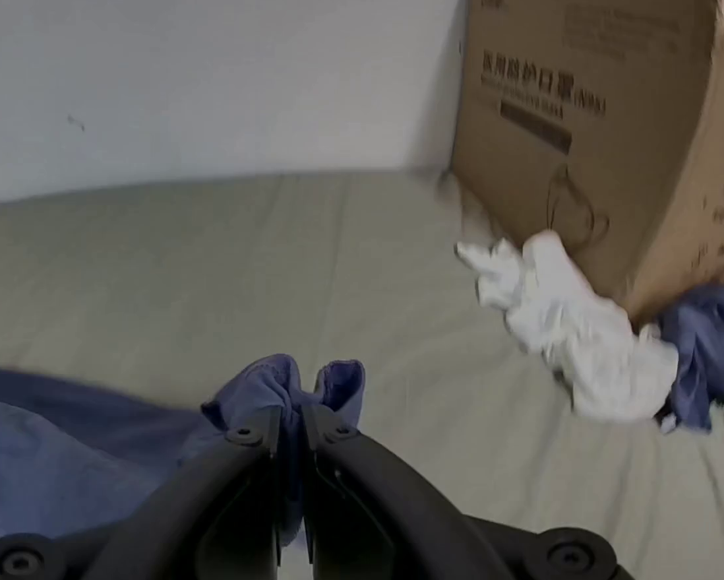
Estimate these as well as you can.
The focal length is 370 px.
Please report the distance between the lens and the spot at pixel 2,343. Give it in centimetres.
Roughly 33.6 cm
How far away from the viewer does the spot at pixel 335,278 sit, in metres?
Roughly 0.529 m
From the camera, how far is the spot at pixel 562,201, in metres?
Roughly 0.464 m
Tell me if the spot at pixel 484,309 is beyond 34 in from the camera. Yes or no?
No
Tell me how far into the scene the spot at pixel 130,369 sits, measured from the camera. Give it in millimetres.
Roughly 360 mm
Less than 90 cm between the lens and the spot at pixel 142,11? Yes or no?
Yes
